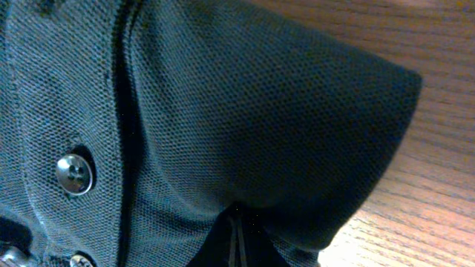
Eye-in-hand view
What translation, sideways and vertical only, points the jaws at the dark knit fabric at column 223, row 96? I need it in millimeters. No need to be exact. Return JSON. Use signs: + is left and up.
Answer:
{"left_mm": 3, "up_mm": 52}
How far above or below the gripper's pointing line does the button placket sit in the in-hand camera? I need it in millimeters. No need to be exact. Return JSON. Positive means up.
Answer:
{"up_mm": 21}
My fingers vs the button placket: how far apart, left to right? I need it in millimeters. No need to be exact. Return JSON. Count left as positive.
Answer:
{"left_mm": 59}
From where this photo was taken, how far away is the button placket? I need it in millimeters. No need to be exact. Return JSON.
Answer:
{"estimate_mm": 88}
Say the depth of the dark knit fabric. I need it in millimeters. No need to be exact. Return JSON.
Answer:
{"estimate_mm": 68}
